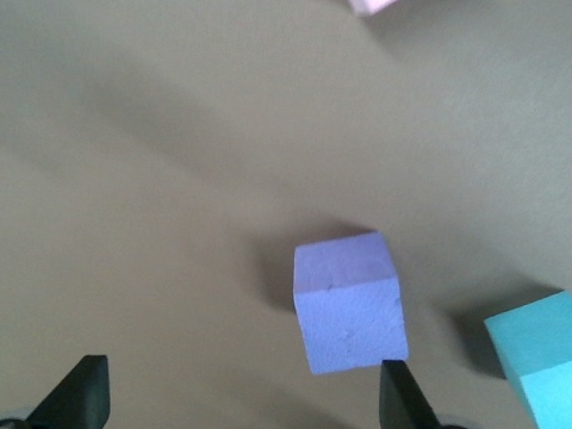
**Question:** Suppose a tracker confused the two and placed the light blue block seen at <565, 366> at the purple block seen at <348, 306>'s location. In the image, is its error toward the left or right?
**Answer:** Left

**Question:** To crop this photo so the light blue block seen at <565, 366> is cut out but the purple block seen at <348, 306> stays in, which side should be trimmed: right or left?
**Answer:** Right

